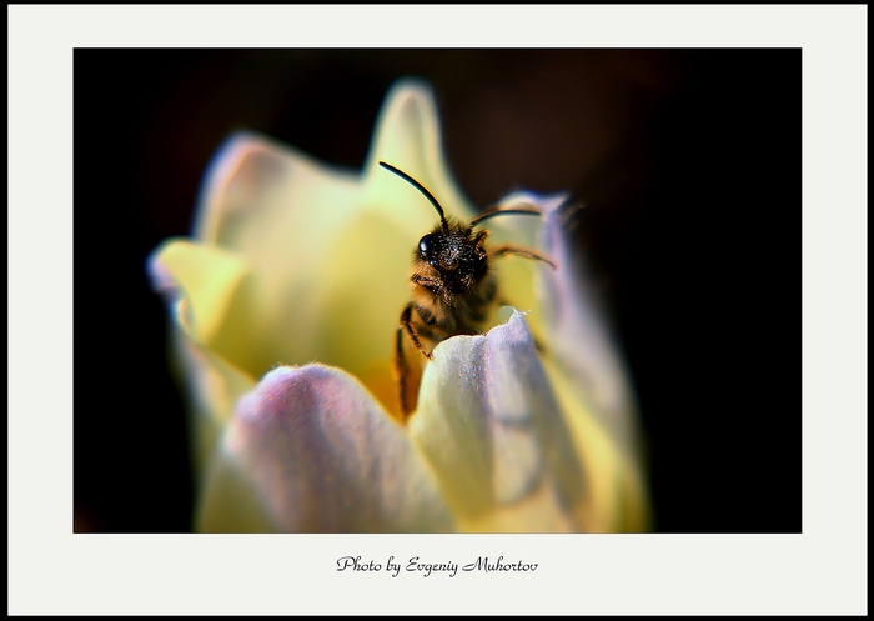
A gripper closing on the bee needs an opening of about 0.2 inches.
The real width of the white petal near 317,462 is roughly 0.4 inches.
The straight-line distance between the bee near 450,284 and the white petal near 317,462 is 0.5 inches.
